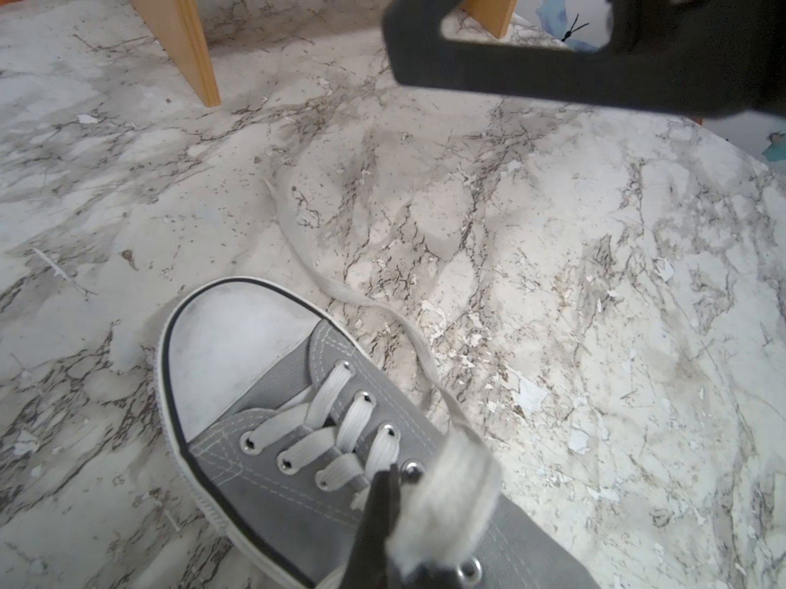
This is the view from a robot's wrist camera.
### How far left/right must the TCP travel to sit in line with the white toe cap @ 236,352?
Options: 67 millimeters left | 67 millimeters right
67 millimeters left

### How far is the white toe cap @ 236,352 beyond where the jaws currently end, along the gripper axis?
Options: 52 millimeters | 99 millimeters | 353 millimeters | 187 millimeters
52 millimeters

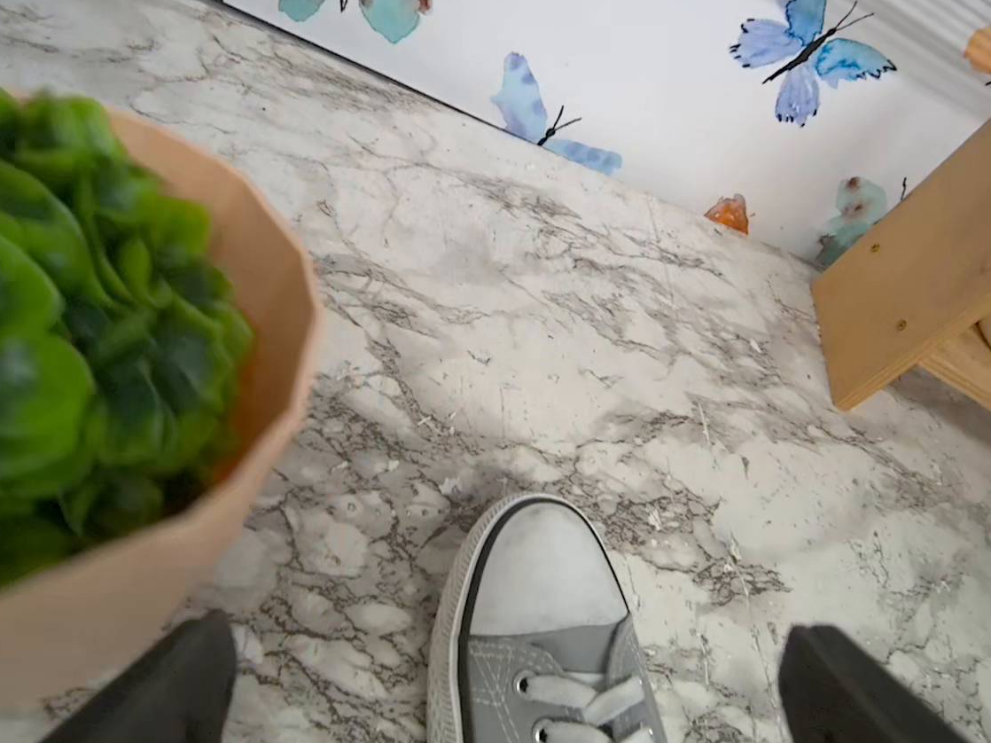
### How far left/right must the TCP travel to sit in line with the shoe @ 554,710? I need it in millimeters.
18 millimeters right.

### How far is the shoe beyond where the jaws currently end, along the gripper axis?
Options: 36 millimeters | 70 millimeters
70 millimeters

